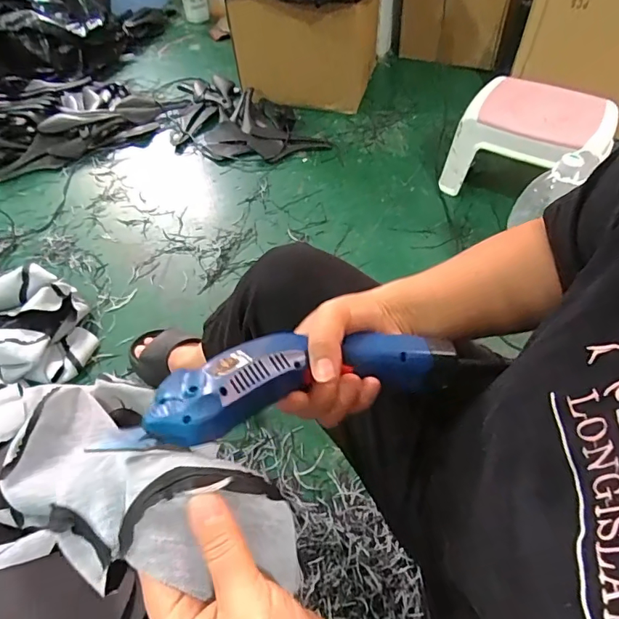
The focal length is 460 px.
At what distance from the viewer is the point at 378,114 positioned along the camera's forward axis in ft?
4.385

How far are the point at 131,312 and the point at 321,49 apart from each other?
0.850m

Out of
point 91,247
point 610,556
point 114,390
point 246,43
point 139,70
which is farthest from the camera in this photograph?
point 139,70

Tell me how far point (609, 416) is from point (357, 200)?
966 millimetres

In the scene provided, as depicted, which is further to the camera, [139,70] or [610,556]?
[139,70]

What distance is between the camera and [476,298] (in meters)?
0.373

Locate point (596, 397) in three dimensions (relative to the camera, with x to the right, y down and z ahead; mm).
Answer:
(145, 45, 240)

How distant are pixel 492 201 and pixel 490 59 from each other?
594mm

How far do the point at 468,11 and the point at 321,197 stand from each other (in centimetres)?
71.4

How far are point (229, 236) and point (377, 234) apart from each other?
0.349 m

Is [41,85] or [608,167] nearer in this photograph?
[608,167]

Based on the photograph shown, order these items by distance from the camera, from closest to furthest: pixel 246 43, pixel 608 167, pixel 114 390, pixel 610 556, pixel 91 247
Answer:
pixel 610 556, pixel 608 167, pixel 114 390, pixel 91 247, pixel 246 43

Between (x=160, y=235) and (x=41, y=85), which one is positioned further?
(x=41, y=85)

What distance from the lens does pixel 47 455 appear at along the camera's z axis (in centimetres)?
69.1

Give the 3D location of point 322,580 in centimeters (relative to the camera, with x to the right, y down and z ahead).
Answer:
(1.7, 37.1, 64.4)

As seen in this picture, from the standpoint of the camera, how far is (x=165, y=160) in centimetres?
125.9

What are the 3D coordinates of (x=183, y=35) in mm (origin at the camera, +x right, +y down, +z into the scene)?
(-468, -1017, 1666)

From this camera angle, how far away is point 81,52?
1.491m

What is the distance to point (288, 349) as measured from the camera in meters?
0.321

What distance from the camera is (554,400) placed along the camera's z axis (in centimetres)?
25.3

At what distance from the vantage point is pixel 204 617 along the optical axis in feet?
0.738

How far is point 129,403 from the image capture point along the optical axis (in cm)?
80.5

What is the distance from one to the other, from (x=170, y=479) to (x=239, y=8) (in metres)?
1.294
